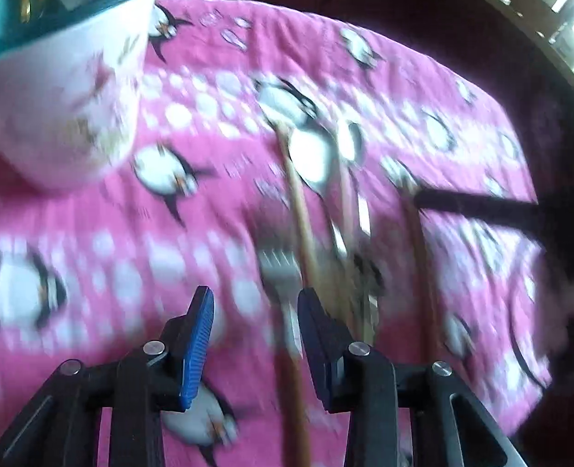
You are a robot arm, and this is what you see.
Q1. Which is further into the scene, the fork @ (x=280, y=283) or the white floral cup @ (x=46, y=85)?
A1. the fork

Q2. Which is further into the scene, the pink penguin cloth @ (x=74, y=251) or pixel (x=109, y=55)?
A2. the pink penguin cloth @ (x=74, y=251)

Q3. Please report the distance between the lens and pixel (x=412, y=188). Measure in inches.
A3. 9.1 in

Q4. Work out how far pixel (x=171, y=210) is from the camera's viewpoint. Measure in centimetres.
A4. 15.2 cm

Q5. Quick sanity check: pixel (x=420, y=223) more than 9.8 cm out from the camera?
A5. yes

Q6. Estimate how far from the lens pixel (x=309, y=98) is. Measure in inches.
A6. 8.8 in

